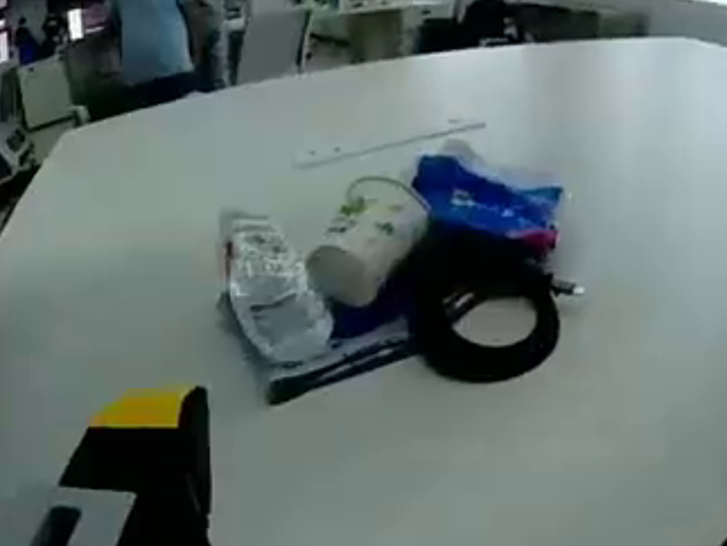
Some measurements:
Pixel (360, 517) lies at roughly 22.0 centimetres from the camera.
Between pixel (314, 222) and pixel (80, 436), the one lying at greater depth is pixel (314, 222).
The segment joining pixel (561, 400) and pixel (694, 321) has a length of 12.9 centimetres.
Pixel (581, 55) and pixel (80, 436) are 140.8 centimetres apart.
Pixel (694, 321) has a depth from the camera of 28.6 centimetres.
Along the camera's viewing axis, pixel (581, 55) is 115.9 centimetres out.
The distance from pixel (314, 222) to pixel (360, 517) is 31.3 centimetres.
